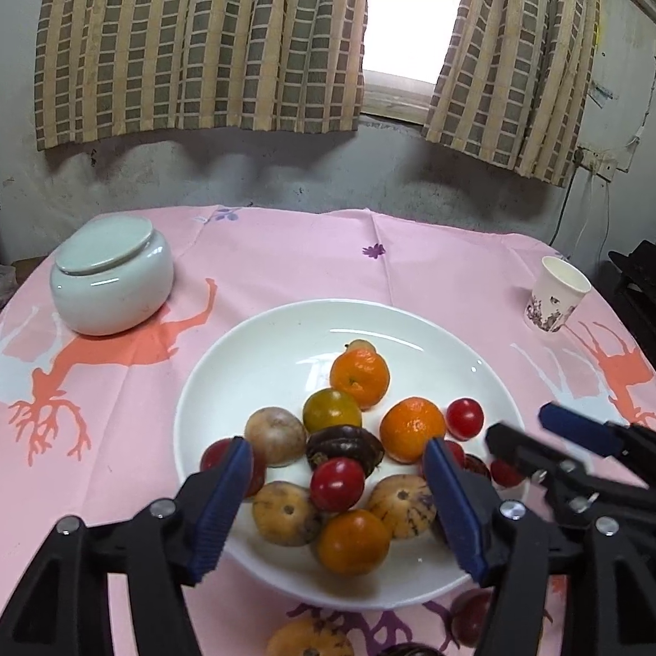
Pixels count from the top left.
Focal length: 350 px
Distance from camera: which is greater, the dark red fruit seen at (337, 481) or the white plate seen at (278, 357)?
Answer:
The white plate.
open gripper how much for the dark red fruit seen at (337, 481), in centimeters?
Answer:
About 2.9 centimeters.
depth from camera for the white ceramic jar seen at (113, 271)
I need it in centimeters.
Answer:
About 25.4 centimeters.
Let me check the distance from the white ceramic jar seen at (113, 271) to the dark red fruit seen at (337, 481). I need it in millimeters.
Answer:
About 257 millimeters.
